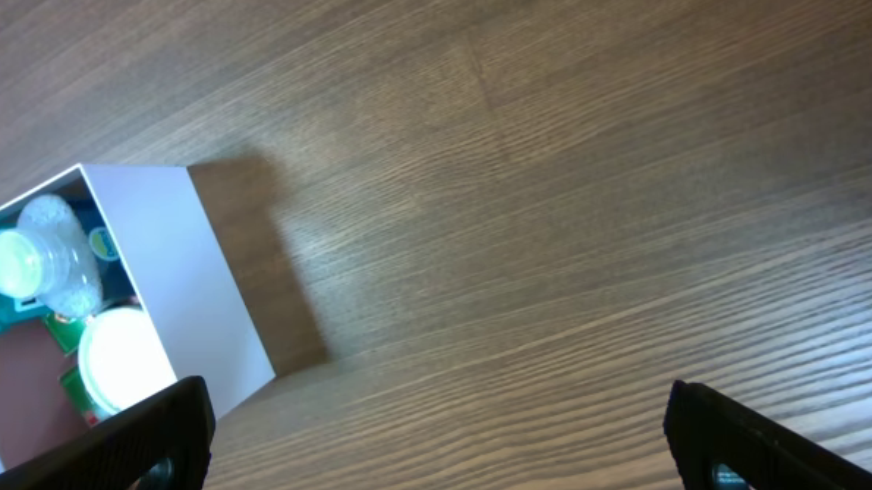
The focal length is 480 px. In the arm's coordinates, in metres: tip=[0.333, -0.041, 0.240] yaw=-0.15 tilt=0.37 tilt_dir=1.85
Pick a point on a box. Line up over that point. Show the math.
Box: pixel (144, 197)
Going straight down, the gripper lands at: (509, 243)
Gap right in the image ≈ -0.258 m
Gap up in the image ≈ 0.033 m
Image right, in the arm's axes = (cos(yaw), sin(yaw)) = (cos(-0.15), sin(-0.15)) = (0.989, -0.149)
Image up, in the arm's axes = (-sin(yaw), cos(yaw)) = (0.149, 0.989)
Move = gap right × image right + gap up × image up = -0.258 × (0.989, -0.149) + 0.033 × (0.149, 0.989) = (-0.250, 0.071) m
Goal = tip + move = (0.333, -0.041) + (-0.250, 0.071) = (0.083, 0.030) m
Distance to move = √((-0.250)² + 0.071²) = 0.260 m
Lined up before moving (within 0.02 m)? 0.260 ≥ 0.02, so no
